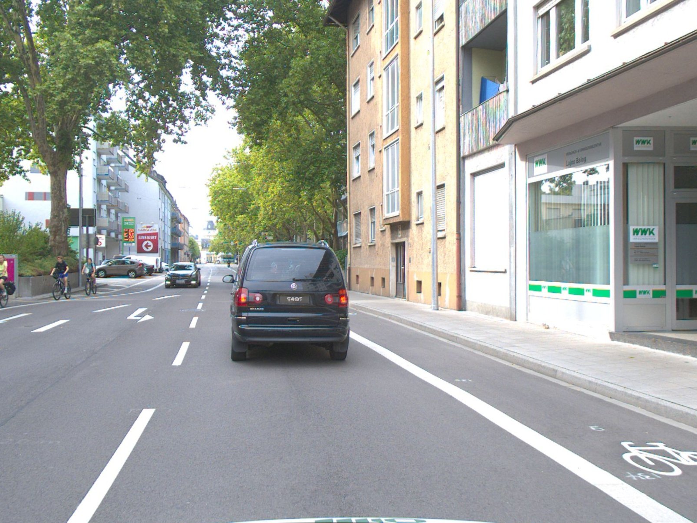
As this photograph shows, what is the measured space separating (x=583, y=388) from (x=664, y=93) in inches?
183

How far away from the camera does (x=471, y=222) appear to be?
18.3 meters

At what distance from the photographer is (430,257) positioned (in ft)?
71.1

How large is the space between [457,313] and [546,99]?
5743mm

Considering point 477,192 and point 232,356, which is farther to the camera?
point 477,192

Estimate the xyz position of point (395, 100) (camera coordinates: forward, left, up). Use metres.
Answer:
(24.30, -1.63, 5.28)

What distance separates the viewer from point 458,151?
18.9m

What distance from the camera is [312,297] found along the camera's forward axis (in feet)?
31.2

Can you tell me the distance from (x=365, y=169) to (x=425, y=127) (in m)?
8.64

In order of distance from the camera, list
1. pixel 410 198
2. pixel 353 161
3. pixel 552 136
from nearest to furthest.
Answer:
pixel 552 136
pixel 410 198
pixel 353 161

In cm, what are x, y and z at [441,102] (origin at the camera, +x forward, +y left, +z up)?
(2111, -276, 454)

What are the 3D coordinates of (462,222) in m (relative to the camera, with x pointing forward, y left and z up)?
(18.75, -3.02, 0.99)

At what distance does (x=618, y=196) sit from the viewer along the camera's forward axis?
463 inches

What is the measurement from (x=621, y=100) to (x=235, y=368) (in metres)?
7.22

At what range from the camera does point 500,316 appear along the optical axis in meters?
16.5

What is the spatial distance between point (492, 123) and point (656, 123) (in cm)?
525

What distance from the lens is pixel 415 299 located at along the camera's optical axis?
2317 centimetres

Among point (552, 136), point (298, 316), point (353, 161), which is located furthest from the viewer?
point (353, 161)

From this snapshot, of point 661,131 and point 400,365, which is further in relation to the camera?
point 661,131

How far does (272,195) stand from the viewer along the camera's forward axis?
59.9 meters

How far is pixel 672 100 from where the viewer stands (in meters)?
10.3

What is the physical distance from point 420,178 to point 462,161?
152 inches

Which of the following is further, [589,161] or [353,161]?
[353,161]
